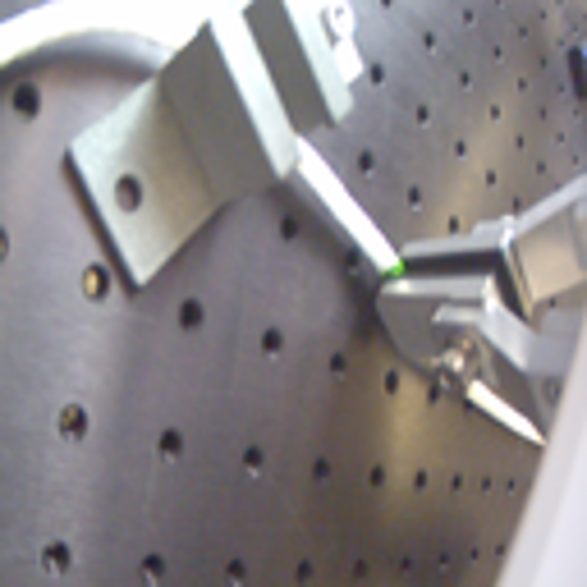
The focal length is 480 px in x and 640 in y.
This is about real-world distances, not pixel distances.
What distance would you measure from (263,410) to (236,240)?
0.117 ft

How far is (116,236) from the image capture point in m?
0.102

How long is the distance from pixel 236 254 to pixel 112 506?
58 mm

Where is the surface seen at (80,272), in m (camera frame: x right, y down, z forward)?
(-0.049, -0.004, 0.102)

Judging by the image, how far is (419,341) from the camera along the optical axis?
0.442 ft

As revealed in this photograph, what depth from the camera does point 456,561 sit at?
0.624 ft

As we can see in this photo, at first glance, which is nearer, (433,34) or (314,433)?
(314,433)

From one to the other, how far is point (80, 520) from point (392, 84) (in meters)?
0.140

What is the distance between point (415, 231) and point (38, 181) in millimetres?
123

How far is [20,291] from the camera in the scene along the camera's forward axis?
93mm

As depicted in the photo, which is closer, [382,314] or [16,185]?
[16,185]

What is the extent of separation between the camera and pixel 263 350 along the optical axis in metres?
0.137

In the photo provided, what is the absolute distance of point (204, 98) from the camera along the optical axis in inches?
3.98

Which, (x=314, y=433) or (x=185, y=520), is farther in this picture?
(x=314, y=433)

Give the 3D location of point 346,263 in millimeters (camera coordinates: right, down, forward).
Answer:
(15, -8, 154)

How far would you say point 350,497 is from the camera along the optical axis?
0.152 meters

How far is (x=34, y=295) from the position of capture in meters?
0.095

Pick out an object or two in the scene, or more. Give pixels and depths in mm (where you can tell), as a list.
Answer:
- fixture (190, 153): 113 mm
- cable (346, 217)
